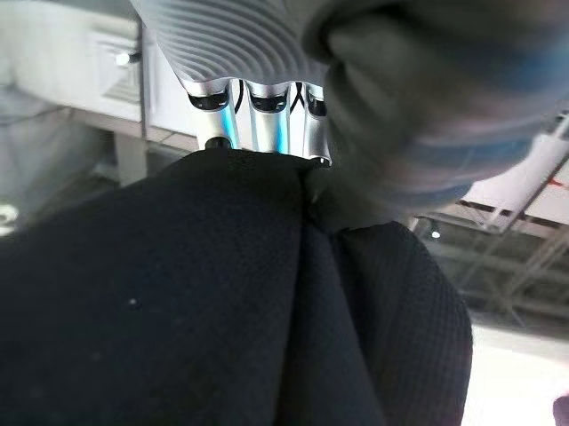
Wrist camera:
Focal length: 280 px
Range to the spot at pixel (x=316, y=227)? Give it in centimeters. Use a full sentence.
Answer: In this image, the depth of the spot at pixel (x=316, y=227) is roughly 7.5cm.
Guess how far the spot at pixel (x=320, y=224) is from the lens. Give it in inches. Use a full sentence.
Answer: From the viewpoint of this photo, the spot at pixel (x=320, y=224) is 3.0in away.
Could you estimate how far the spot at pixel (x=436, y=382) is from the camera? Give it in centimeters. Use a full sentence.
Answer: The range from the camera to the spot at pixel (x=436, y=382) is 6.1cm.
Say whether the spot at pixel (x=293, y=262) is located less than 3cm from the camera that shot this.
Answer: No.
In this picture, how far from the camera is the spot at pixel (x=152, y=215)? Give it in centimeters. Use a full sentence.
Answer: Measured from the camera, the spot at pixel (x=152, y=215) is 6.5cm away.
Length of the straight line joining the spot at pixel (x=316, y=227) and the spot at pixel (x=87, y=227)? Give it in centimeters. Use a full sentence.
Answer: In the real scene, the spot at pixel (x=316, y=227) and the spot at pixel (x=87, y=227) are separated by 5.3cm, point to point.
